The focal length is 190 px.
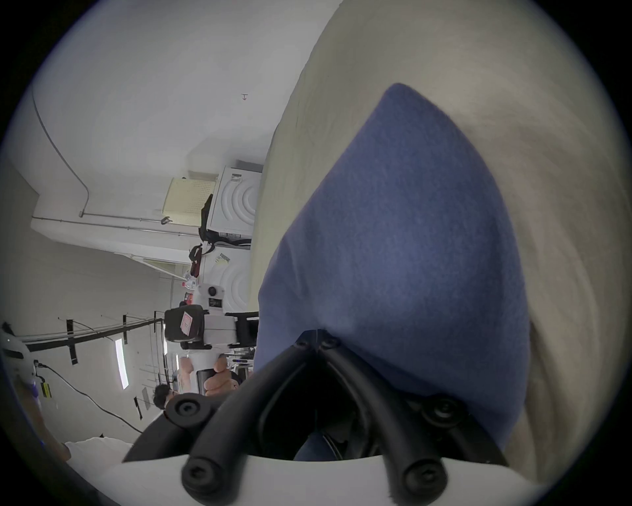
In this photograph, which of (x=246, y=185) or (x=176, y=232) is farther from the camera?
(x=176, y=232)

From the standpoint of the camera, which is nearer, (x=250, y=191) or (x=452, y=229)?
(x=452, y=229)

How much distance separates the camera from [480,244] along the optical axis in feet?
0.175

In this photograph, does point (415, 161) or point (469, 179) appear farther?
point (415, 161)

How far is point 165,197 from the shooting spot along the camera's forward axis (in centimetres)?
171.6

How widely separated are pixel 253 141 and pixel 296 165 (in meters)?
1.205

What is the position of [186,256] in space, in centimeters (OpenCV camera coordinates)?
(-153.6, 3.9, 186.9)

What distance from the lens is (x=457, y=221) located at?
0.203 feet

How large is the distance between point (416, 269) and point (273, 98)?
1.246m

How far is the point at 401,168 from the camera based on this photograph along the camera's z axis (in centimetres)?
8.6

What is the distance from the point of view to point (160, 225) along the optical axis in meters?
1.664

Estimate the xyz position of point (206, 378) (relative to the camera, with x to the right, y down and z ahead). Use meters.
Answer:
(-0.158, 0.180, 0.200)

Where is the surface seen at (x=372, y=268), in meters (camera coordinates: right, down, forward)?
(0.030, 0.008, 0.097)

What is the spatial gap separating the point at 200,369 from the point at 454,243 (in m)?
0.314

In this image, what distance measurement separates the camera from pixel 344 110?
0.161 m

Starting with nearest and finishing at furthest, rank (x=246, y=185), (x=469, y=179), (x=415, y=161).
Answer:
(x=469, y=179), (x=415, y=161), (x=246, y=185)

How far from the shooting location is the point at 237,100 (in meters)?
0.834

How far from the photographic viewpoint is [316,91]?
264mm

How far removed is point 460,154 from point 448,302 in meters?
0.066

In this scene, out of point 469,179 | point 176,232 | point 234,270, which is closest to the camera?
point 469,179

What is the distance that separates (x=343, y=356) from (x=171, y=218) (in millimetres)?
1831

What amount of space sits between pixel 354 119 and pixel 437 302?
163 millimetres

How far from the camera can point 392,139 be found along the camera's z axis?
3.56 inches
